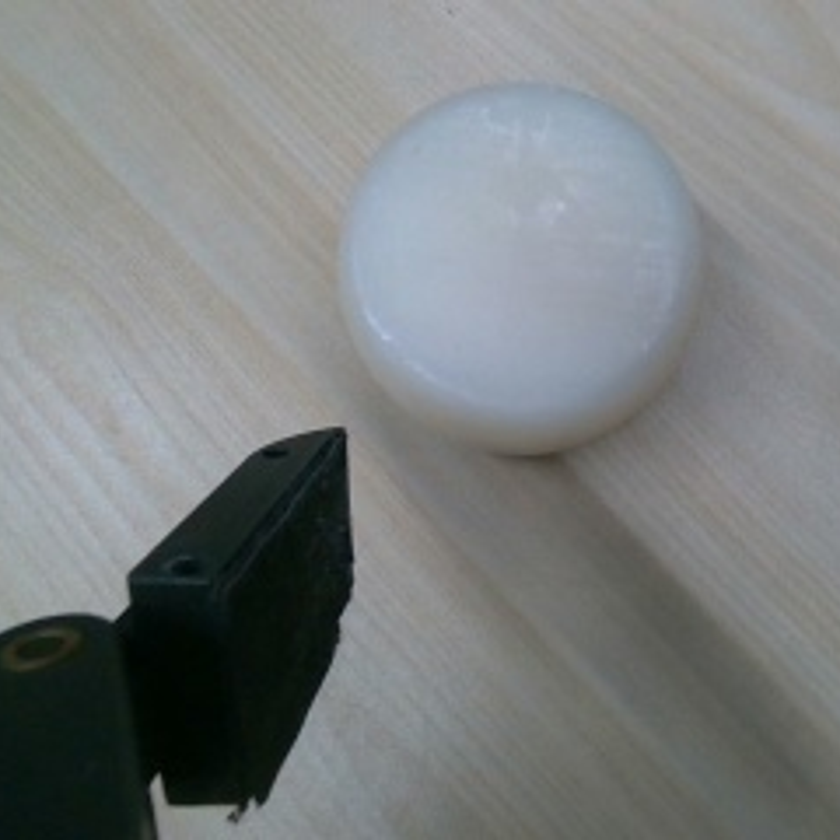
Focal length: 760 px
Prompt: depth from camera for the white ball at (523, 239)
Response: The depth is 12.9 centimeters.

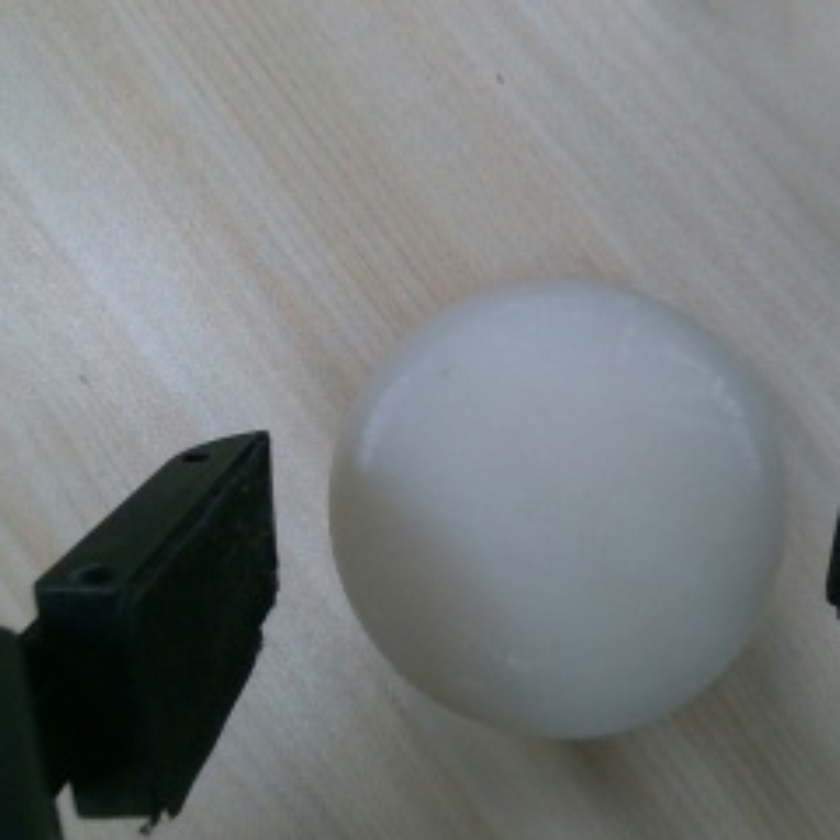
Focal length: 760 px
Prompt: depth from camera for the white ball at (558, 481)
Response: The depth is 10.2 centimeters.

